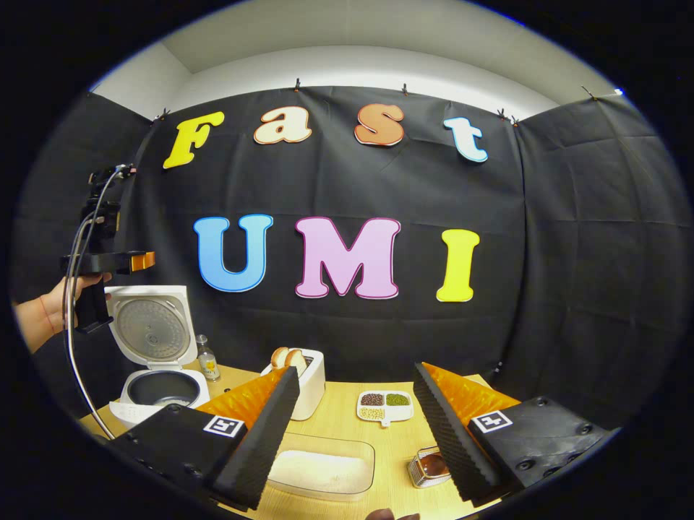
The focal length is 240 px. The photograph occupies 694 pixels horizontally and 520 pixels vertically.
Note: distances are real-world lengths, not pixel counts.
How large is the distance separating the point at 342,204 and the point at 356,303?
396mm

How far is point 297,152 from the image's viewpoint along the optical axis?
79.2 centimetres

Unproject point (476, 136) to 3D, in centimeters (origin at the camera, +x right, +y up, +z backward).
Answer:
(57.8, 64.0, -78.6)

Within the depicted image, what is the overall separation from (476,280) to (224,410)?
0.913 metres

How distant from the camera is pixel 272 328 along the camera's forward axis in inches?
31.31

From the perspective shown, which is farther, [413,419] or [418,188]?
[418,188]

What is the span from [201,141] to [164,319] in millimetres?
831

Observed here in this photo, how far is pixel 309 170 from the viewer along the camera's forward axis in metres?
0.793

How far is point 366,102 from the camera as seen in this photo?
0.782 m

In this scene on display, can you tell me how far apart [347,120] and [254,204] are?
533mm

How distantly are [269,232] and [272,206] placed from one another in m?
0.109

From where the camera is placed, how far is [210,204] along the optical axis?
0.764m

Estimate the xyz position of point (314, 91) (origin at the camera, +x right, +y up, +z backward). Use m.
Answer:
(-0.152, 0.865, -0.769)

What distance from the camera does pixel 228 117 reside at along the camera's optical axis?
740 mm

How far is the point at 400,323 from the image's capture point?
2.596 feet

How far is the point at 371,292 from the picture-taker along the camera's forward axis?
0.791m

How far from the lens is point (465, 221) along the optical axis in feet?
2.604

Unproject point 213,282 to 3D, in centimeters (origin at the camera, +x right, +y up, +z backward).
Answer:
(-50.6, -9.5, -76.9)

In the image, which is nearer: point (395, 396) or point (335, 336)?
point (395, 396)

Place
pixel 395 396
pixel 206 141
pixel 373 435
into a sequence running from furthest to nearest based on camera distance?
pixel 206 141
pixel 395 396
pixel 373 435

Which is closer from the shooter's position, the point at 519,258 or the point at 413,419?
the point at 413,419

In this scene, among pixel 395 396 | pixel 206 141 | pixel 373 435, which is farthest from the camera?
pixel 206 141

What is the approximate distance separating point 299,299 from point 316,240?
244mm
